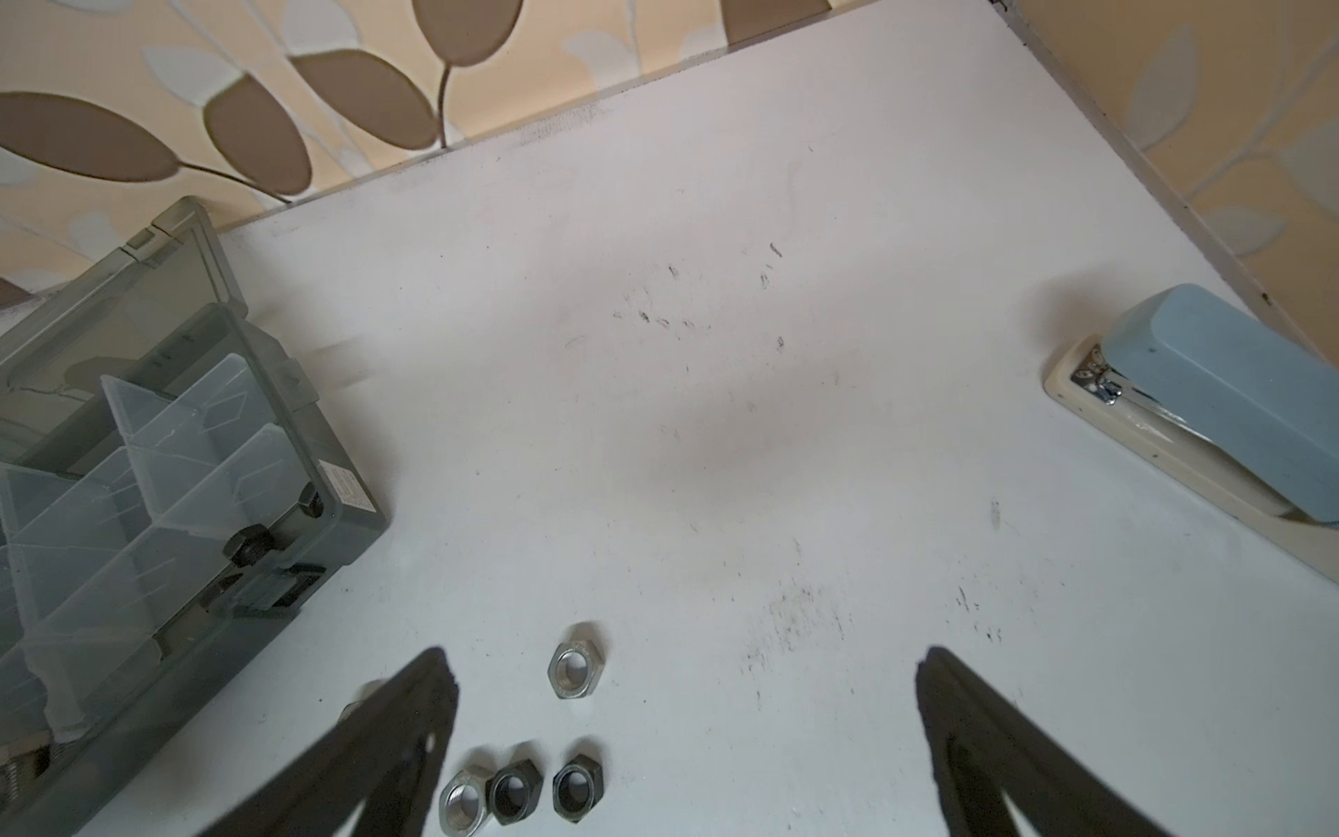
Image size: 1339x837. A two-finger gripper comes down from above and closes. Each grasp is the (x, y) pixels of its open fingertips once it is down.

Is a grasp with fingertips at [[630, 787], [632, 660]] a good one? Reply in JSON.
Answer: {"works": false, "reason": "misses"}

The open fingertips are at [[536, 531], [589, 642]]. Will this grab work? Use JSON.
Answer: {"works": false, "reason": "finger_hits_object"}

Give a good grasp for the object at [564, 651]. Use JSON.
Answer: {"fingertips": [[573, 617], [583, 725]]}

